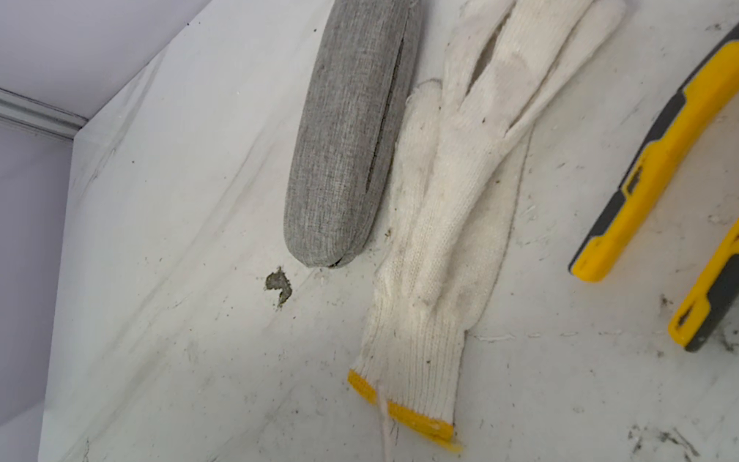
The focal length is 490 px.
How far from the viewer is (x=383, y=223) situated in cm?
27.7

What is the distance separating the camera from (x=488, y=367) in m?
0.214

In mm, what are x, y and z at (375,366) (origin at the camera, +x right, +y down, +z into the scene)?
(4, 66, 250)

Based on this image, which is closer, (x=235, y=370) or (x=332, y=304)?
(x=332, y=304)

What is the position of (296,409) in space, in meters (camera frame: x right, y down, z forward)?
(-0.044, 0.104, 0.301)

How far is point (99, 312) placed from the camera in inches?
22.49

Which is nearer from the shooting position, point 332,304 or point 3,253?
point 332,304

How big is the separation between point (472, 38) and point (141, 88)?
1.559 ft

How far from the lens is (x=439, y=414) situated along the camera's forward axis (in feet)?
0.720

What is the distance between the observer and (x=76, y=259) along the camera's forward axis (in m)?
0.663

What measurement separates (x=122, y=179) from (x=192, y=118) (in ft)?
0.538

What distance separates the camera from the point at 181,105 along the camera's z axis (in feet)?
1.660

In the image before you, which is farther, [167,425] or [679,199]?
[167,425]

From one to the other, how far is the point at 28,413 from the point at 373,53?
719 millimetres

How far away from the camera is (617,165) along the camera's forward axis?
0.192 m

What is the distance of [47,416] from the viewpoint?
2.120 ft

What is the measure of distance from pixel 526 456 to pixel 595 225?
0.092 meters

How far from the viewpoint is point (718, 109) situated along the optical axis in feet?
0.544

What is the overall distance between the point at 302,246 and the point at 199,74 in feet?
0.934

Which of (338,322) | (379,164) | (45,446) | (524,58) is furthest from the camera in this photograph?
(45,446)

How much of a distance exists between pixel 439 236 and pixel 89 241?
1.853 ft

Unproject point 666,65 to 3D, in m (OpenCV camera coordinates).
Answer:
(0.113, -0.058, 0.187)

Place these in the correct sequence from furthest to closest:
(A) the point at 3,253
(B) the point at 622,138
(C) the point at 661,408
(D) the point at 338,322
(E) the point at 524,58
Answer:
(A) the point at 3,253
(D) the point at 338,322
(E) the point at 524,58
(B) the point at 622,138
(C) the point at 661,408
